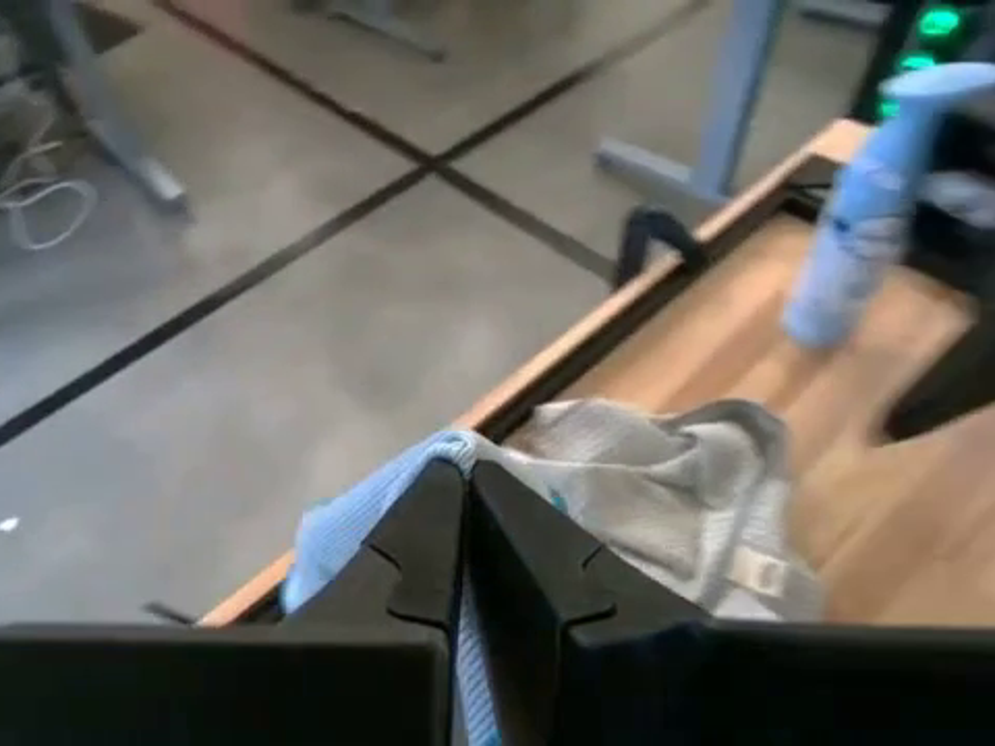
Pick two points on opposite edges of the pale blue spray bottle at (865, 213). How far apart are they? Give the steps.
True size ≈ 23.6 cm
Endpoints: (792, 335), (957, 62)
Size in pixels = √((957 - 792)² + (335 - 62)²) = 319 px
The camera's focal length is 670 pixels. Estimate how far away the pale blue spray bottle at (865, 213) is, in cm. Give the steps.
Distance from the camera = focal length × true size / size in pixels = 670 × 23.6 / 319 = 49.6 cm
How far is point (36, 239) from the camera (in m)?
2.352
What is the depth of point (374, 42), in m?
2.943
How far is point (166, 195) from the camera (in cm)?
230.7
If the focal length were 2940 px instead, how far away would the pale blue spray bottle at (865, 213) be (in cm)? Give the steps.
Distance from the camera = focal length × true size / size in pixels = 2940 × 23.6 / 319 = 217.5 cm
